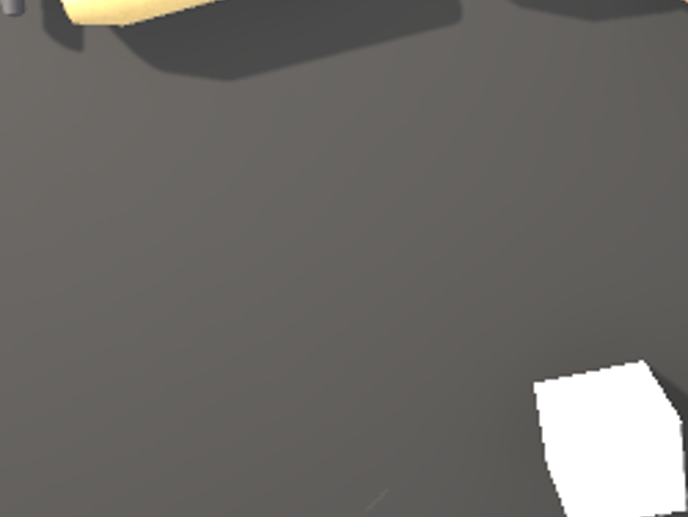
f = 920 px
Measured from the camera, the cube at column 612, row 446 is sixteen centimetres away.
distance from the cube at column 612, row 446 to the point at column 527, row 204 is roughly four centimetres
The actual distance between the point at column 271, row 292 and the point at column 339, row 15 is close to five centimetres.
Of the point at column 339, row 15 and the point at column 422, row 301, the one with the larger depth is the point at column 422, row 301.
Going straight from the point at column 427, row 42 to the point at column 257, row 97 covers three centimetres.
